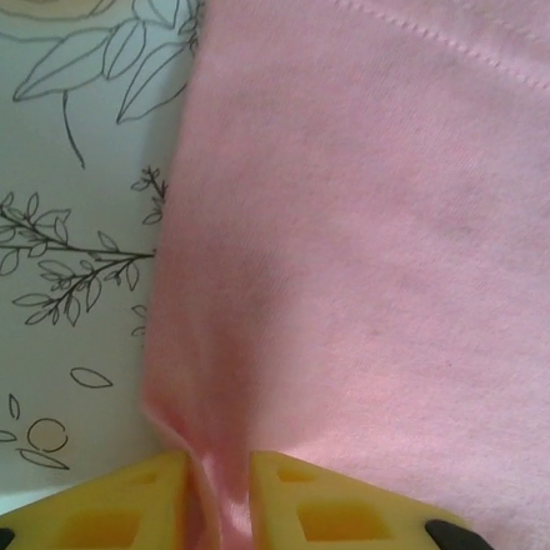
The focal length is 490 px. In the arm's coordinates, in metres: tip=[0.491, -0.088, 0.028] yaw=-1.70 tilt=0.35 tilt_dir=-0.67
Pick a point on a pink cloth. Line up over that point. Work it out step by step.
Pink cloth: at (379, 300)
Spot straight below the gripper: (215, 461)
Gap right in the image ~ 0.035 m
Gap up in the image ~ 0.032 m
Image right, in the arm's axes = (cos(yaw), sin(yaw)) = (cos(-1.70), sin(-1.70)) = (-0.129, -0.992)
Image up, in the arm's axes = (-sin(yaw), cos(yaw)) = (0.992, -0.129)
Move = gap right * image right + gap up * image up = 0.035 * (-0.129, -0.992) + 0.032 * (0.992, -0.129) = (0.027, -0.039) m
New position = tip + move = (0.491, -0.088) + (0.027, -0.039) = (0.518, -0.127) m
Distance to move = sqrt(0.027**2 + (-0.039)**2) = 0.047 m
Already lined up (within 0.02 m)? 0.047 >= 0.02, so no
